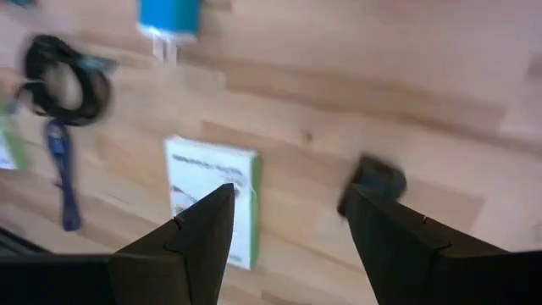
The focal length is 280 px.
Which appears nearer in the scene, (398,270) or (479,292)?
(479,292)

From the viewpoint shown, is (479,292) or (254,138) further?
(254,138)

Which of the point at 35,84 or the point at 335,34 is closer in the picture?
the point at 335,34

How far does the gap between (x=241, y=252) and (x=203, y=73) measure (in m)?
0.16

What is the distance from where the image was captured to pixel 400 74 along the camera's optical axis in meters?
0.17

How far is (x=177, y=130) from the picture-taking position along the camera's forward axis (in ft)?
0.82

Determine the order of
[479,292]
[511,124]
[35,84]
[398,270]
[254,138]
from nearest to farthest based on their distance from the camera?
1. [479,292]
2. [398,270]
3. [511,124]
4. [254,138]
5. [35,84]

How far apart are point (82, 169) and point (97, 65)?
0.440ft

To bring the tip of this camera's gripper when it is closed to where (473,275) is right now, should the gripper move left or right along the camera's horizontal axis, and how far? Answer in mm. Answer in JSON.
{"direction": "right", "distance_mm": 27}

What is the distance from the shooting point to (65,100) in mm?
292

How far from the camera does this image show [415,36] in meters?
0.16

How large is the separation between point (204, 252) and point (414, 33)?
6.52 inches

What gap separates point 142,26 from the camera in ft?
0.63

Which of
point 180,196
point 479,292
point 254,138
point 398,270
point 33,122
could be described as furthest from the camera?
point 33,122

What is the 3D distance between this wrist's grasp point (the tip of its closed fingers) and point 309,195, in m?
0.12

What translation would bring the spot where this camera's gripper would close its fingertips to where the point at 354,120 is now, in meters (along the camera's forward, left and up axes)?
(0.080, -0.048, 0.039)

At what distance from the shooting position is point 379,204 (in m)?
0.08

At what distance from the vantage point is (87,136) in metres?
0.30

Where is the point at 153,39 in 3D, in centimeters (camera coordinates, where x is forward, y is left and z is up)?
(22.6, 9.6, 9.2)

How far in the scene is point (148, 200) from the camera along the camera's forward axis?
11.66 inches

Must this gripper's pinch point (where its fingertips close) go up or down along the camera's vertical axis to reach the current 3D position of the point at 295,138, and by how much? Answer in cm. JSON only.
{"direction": "up", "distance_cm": 2.8}

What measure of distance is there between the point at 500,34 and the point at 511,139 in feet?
0.20

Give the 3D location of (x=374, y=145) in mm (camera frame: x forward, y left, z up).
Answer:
(190, -72, 4)

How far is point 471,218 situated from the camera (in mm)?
182

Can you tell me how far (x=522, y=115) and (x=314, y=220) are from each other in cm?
15.1

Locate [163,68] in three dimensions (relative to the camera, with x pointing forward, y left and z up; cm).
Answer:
(23.2, 9.0, 7.0)

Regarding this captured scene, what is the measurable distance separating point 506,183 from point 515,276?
0.541 ft
